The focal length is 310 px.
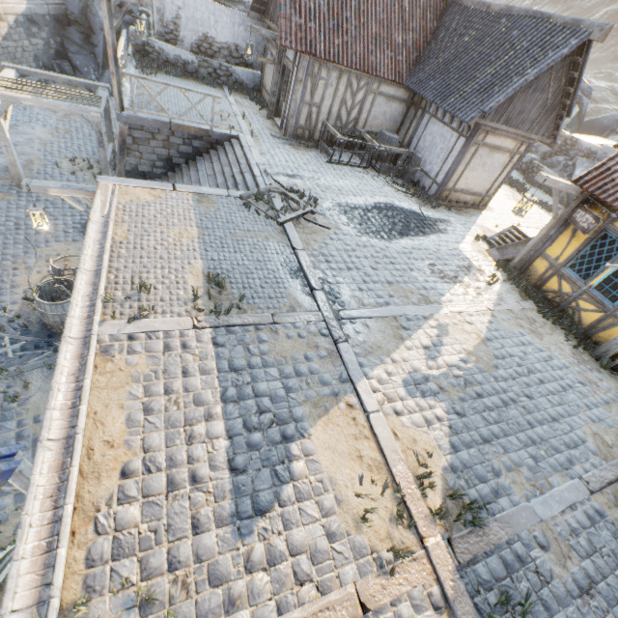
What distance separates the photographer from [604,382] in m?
7.48

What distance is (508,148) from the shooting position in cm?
1177

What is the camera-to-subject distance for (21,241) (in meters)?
9.65

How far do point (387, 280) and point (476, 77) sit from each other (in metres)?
8.66

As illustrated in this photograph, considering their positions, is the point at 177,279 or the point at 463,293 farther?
the point at 463,293

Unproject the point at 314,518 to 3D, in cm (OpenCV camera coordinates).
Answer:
(7, 260, 384)

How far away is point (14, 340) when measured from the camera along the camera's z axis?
24.7ft

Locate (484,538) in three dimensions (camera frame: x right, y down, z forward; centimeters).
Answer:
(240, 314, 423)

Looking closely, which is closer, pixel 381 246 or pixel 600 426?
pixel 600 426

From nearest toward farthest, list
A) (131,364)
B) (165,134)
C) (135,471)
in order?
(135,471), (131,364), (165,134)

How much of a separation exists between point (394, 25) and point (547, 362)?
13.8m

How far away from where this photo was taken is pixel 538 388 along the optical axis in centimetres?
666

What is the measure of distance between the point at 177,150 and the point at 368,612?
44.9 ft

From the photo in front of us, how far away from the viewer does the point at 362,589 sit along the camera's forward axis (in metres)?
3.49

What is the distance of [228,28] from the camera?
14.7 m

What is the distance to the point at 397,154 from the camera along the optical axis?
1455cm

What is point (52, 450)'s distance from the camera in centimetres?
355

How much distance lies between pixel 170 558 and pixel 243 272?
480 cm

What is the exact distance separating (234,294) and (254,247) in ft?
5.63

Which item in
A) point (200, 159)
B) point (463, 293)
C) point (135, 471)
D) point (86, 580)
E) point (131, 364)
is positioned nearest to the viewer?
point (86, 580)

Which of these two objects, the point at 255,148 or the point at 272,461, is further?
the point at 255,148

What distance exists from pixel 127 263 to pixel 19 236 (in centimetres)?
704

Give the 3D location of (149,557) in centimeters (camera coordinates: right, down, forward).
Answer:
(-165, 256, 319)
